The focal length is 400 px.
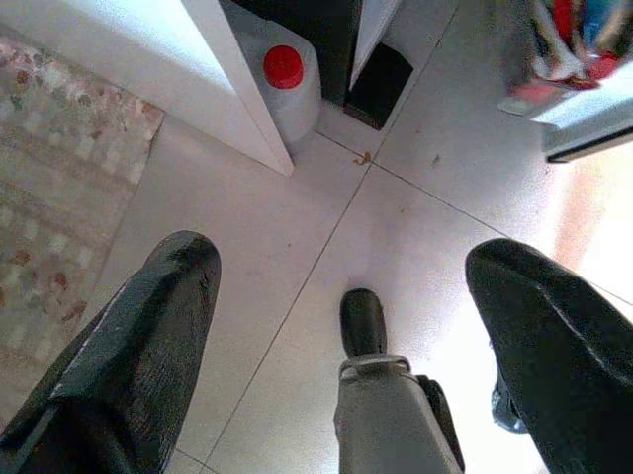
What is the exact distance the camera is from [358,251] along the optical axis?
25.69 inches

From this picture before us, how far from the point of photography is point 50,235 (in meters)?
0.668

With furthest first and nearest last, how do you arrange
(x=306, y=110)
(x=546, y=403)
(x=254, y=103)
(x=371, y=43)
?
(x=371, y=43) > (x=306, y=110) > (x=254, y=103) > (x=546, y=403)

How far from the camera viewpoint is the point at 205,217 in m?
0.661

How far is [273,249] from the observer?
25.84 inches

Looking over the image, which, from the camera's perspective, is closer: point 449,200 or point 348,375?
point 348,375

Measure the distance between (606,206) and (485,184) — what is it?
195 millimetres

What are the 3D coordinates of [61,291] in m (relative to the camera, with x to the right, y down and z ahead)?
(-0.429, 0.092, 0.666)

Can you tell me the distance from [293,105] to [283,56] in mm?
54

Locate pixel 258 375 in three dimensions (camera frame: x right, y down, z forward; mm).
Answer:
(-100, 228, 657)

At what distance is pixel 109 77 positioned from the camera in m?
0.597

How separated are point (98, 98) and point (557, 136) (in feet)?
2.418

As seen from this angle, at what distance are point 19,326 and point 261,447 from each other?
17.68 inches

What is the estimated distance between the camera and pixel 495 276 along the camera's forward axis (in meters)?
0.091

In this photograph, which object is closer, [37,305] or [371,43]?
[371,43]

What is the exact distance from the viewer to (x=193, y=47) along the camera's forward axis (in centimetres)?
21.6

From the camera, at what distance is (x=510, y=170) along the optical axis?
0.641 meters

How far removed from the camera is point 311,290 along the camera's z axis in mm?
656

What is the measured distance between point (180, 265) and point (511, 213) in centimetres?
65.4

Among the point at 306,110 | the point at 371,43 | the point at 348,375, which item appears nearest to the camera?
the point at 348,375

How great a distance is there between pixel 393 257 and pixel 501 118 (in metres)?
0.282

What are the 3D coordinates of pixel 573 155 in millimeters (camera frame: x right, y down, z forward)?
(382, -122, 603)
